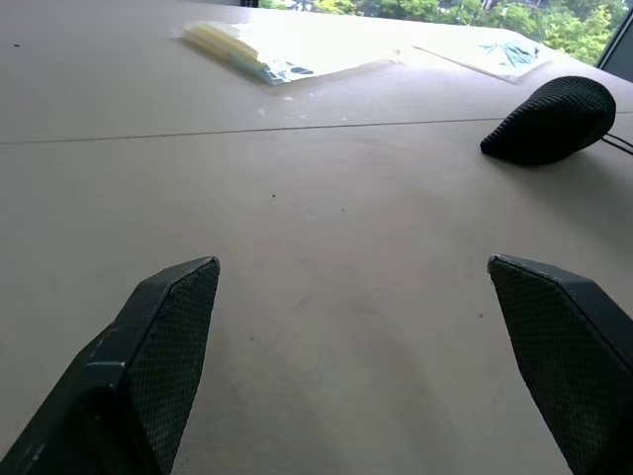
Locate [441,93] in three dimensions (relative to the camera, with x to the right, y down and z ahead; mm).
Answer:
(136, -160, 424)

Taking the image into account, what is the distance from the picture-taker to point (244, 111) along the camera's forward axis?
30.7 cm

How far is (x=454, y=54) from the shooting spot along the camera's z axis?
54.8 cm

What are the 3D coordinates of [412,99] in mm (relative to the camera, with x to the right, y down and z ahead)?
(98, -143, 395)

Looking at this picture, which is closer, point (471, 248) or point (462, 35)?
point (471, 248)

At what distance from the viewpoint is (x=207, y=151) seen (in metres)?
0.253

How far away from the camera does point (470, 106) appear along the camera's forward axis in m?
0.408

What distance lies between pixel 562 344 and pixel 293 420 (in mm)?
88

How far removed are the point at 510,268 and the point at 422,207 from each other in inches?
6.19

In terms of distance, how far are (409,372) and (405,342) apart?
0.014m

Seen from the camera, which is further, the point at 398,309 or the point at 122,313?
the point at 398,309

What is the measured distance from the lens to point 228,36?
0.385 m

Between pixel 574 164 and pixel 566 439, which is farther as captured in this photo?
pixel 574 164

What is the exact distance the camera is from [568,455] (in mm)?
71

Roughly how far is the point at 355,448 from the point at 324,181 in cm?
16.2

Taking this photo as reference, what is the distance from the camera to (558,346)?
0.072 meters

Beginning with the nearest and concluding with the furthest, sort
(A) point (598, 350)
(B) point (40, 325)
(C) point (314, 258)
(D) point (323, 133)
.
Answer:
(A) point (598, 350) → (B) point (40, 325) → (C) point (314, 258) → (D) point (323, 133)

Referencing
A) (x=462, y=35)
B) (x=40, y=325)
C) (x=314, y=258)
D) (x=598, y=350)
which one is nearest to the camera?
(x=598, y=350)

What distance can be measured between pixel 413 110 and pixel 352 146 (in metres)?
0.116

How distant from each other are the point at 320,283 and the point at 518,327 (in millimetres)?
101

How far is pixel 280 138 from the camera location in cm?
28.4

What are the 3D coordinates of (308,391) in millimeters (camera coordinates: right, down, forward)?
(-3, 54, 138)

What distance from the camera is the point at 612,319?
0.065 metres
